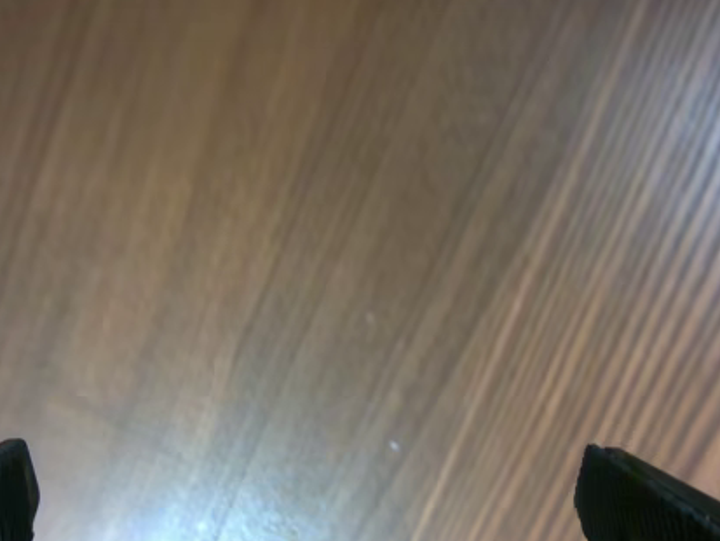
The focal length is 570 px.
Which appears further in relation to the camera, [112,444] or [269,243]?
[112,444]

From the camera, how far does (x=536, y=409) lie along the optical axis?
282 mm

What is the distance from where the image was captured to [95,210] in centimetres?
30.1

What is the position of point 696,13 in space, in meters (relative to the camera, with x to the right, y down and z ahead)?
(0.149, -0.114, 0.258)

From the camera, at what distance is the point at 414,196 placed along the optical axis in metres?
0.279

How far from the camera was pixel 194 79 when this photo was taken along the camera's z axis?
0.942 feet

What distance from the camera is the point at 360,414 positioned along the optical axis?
11.52 inches

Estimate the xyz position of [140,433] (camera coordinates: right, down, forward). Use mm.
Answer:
(-123, 91, 310)

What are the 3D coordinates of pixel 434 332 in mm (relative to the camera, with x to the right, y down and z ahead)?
(37, 31, 284)

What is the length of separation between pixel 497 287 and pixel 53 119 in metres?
0.253

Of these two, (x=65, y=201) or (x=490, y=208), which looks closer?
(x=490, y=208)

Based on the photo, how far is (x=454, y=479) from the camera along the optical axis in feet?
0.951

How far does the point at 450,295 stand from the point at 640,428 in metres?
0.108

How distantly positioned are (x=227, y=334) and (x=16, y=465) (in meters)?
0.213

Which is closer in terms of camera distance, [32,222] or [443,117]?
[443,117]

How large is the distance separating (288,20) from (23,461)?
0.812 ft

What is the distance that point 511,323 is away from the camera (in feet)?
0.916

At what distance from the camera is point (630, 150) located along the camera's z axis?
0.266 metres

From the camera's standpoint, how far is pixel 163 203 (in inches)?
11.62

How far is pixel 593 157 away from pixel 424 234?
85mm
